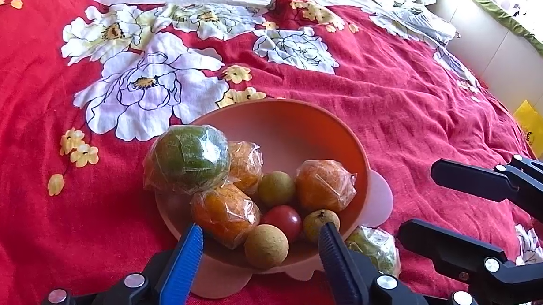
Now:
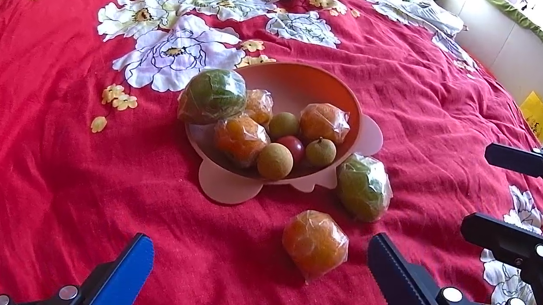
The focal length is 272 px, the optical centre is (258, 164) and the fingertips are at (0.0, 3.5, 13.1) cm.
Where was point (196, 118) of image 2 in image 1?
[166, 192]
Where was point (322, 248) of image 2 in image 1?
out of view
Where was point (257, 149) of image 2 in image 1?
[244, 232]
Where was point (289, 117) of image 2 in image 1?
[283, 180]
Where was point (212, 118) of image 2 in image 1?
[186, 193]
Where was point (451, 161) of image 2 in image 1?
[463, 214]
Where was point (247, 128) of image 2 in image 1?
[230, 206]
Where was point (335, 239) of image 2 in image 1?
out of view
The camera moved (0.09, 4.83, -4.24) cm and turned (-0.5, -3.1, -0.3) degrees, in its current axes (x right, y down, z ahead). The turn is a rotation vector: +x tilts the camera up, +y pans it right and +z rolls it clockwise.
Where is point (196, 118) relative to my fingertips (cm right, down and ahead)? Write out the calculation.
In image 1: (166, 192)
Lens distortion: small
Without the rotation = (166, 192) rotated by (0.5, 3.1, 0.3) degrees = (182, 189)
Shift in y = 189 − 118 = 71 px
Pixels from centre = 189 − 164 = 25 px
Depth = (focal length × move down − pixels from centre × move ahead) / shift = (272 × 4.83 − 25 × (-4.24)) / 71 = (1313.76 − (-106)) / 71 = 1419.76 / 71 = 20.0 cm
Right of the camera ≈ -4.7 cm
Down from the camera ≈ -3.5 cm
From the fingertips = (right, down, depth) − fingertips = (-4.7, -3.5, 20.0) − (0.0, 3.5, 13.1) = (-4.7, -7.0, 6.9) cm
If I closed now, would that point be between the fingertips? no
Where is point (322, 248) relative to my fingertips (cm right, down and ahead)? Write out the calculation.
In image 1: out of view, so can't triangulate
Estimated depth ≈ 15.2 cm
Right of the camera ≈ 3.8 cm
Down from the camera ≈ 5.0 cm
From the fingertips = (right, down, depth) − fingertips = (3.8, 5.0, 15.2) − (0.0, 3.5, 13.1) = (3.8, 1.5, 2.1) cm
If I closed now, would that point be between the fingertips? no
